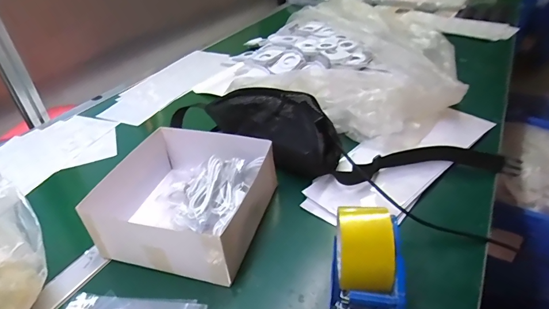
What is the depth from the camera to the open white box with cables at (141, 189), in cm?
51.8
